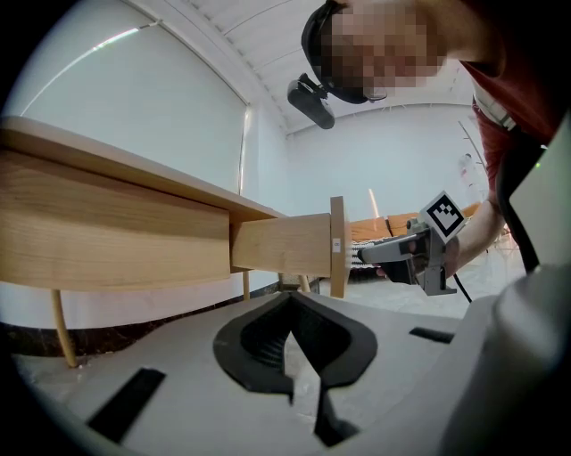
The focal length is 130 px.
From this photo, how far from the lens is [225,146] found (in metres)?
1.186

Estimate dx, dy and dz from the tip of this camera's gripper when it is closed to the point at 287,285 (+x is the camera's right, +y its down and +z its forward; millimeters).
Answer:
(20, 528, 1121)

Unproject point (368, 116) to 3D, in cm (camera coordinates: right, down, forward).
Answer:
(160.7, -212.0, 190.6)

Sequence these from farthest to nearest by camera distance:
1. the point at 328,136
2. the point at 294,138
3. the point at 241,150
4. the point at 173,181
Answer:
1. the point at 294,138
2. the point at 328,136
3. the point at 241,150
4. the point at 173,181

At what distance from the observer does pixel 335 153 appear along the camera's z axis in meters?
2.084

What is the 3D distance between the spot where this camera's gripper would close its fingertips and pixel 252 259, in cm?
10.6

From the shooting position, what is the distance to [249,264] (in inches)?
7.93

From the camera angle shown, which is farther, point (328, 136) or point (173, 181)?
point (328, 136)

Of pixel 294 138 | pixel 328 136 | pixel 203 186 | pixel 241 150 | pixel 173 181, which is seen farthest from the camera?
pixel 294 138

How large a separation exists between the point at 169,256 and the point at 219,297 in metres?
0.686

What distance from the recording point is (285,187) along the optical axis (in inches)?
75.24

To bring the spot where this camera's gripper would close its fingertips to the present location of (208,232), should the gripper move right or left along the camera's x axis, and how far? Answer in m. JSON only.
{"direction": "left", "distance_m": 0.121}

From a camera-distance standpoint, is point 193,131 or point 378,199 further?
point 378,199

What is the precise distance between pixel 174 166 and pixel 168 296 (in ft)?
2.616

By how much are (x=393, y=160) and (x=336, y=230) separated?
8.114 ft

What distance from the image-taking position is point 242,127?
1.493 meters

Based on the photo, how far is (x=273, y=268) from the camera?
0.592 feet

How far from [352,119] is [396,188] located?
1609 millimetres

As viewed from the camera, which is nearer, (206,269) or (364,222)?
(206,269)

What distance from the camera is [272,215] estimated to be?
295 mm

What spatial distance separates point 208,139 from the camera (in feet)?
3.243

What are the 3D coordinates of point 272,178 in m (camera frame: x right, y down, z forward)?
(-0.148, -0.571, 1.567)

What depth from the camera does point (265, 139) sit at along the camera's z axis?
1578mm

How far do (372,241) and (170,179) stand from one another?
136.8cm

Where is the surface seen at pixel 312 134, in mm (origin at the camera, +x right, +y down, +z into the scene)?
(557, -1815, 2347)

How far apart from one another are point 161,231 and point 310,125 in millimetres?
3044

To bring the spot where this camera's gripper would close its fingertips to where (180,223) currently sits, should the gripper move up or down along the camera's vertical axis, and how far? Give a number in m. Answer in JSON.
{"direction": "up", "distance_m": 0.057}
